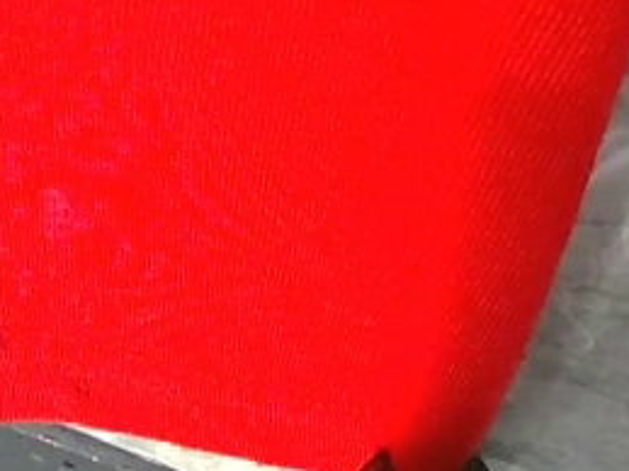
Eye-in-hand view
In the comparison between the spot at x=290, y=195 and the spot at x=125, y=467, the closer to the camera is the spot at x=290, y=195.
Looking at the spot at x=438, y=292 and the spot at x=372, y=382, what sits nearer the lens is the spot at x=438, y=292.
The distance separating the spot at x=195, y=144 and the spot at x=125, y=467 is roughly 11.3 cm.
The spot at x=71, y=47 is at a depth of 10.0 cm.
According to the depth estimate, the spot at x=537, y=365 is 11.7 cm from the camera.
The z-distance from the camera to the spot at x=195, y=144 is 10.4 cm.
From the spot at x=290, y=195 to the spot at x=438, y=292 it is 1.9 cm.
